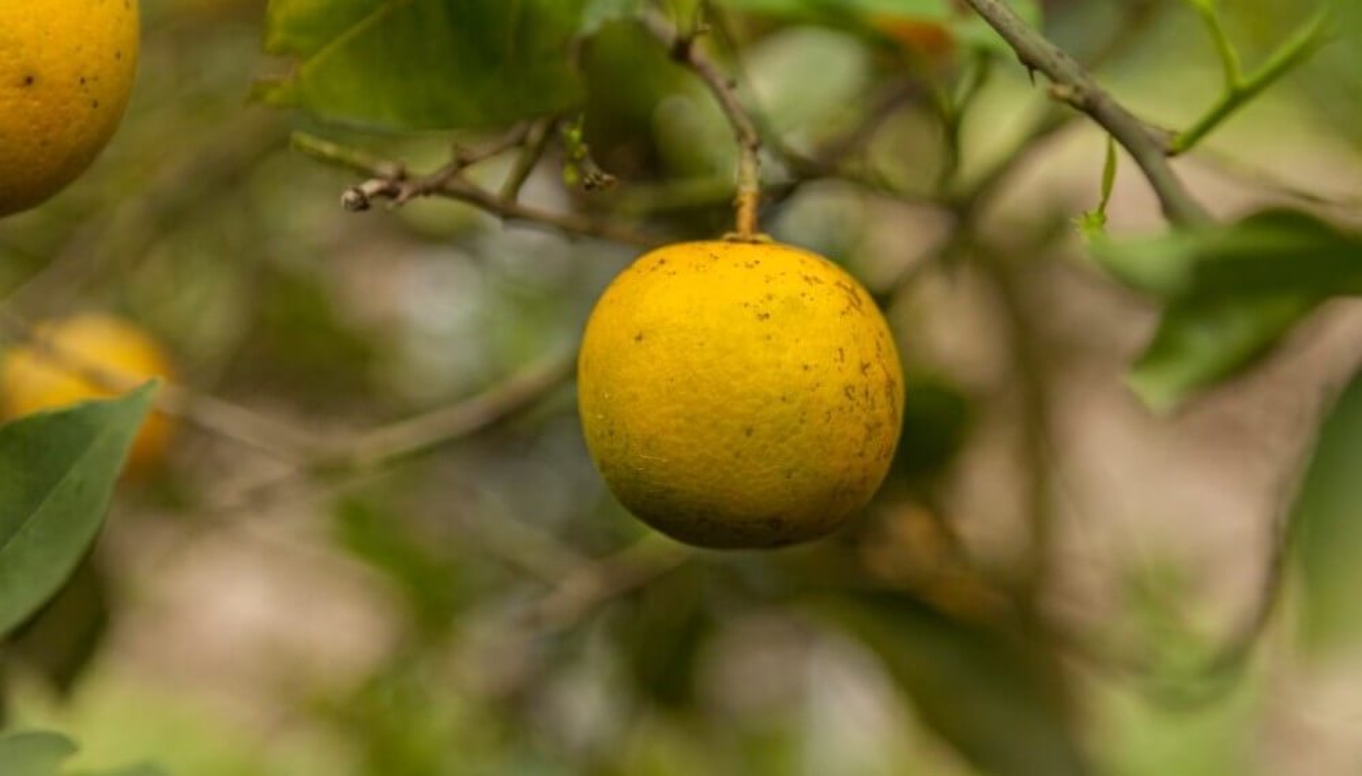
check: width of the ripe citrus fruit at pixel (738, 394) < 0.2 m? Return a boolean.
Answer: True
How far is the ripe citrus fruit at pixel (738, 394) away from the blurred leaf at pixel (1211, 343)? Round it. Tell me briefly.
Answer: They're about 0.11 m apart.
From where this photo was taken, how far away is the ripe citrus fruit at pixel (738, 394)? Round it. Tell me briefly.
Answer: Depth: 0.55 m.
